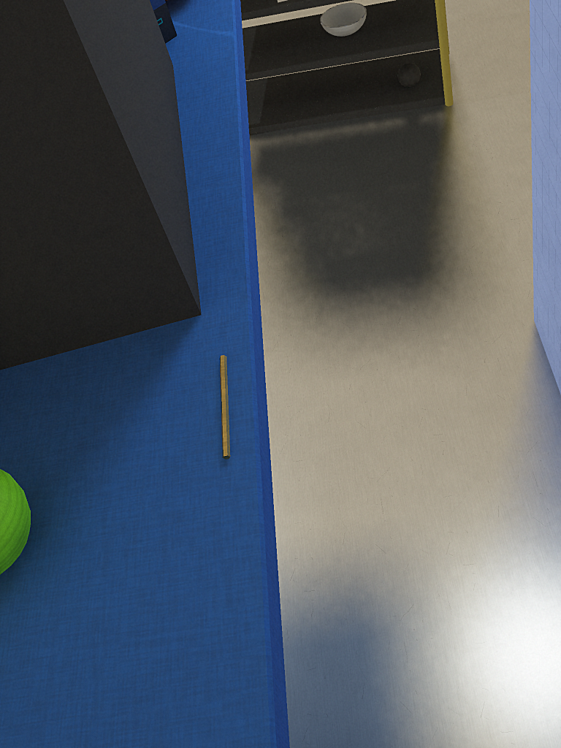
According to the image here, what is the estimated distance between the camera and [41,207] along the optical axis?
43.6cm

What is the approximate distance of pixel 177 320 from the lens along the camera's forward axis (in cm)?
50.8

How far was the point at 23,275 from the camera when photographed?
46.6cm

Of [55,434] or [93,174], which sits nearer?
[93,174]

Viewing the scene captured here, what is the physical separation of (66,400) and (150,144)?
6.05 inches

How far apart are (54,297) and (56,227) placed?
0.162ft

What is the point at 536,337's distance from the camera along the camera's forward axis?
1594 mm

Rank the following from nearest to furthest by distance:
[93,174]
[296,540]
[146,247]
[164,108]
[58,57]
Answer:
[58,57] → [93,174] → [146,247] → [164,108] → [296,540]

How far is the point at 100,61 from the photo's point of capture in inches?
15.98

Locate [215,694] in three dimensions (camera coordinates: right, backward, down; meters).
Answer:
(-0.027, -0.358, 0.134)

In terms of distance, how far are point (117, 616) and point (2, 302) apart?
0.192 meters

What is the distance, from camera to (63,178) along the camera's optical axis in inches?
16.75

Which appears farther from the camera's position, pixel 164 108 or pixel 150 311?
pixel 164 108

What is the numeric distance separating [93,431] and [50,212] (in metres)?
0.119

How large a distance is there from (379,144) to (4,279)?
68.41 inches

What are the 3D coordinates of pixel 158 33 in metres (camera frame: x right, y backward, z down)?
(-0.095, -0.661, -0.263)

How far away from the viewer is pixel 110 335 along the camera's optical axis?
0.509 m

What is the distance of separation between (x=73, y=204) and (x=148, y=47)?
0.204 meters

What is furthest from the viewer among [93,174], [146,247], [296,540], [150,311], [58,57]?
[296,540]

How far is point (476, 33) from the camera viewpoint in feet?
7.535

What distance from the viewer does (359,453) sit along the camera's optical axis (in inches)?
59.86

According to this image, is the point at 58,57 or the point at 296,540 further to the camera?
the point at 296,540

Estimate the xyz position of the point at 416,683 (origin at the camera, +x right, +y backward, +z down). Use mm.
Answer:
(197, -1242, 450)
